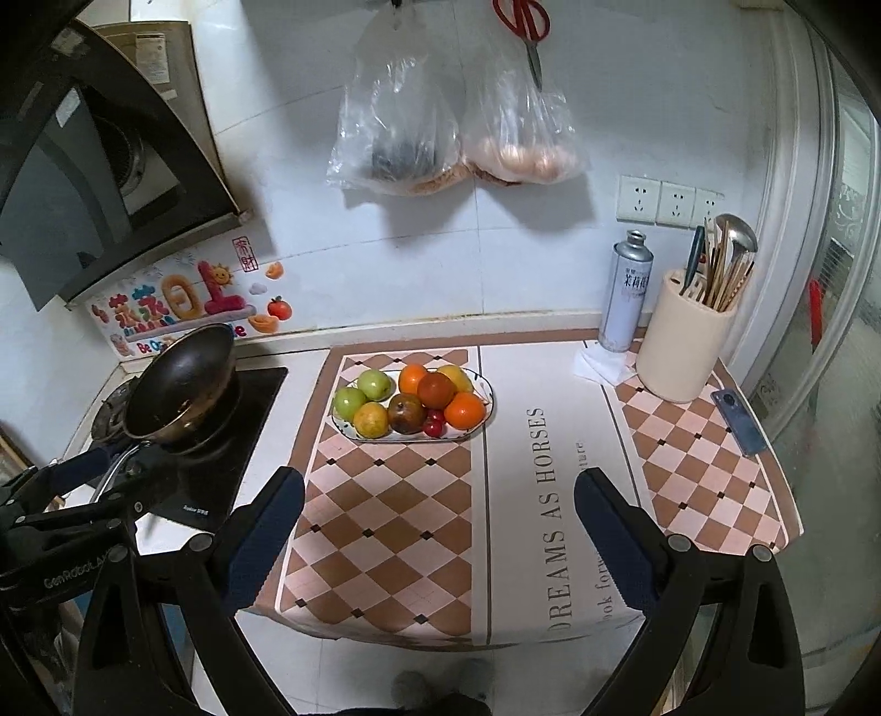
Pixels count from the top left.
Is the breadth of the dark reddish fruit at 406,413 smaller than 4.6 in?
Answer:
Yes.
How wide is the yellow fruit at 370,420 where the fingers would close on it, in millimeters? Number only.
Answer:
55
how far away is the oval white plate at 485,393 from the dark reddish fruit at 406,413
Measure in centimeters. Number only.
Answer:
14.5
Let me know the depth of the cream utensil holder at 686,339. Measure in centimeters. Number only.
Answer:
43.7
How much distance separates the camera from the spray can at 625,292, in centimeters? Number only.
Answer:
53.8
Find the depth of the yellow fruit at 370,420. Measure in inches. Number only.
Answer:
20.1
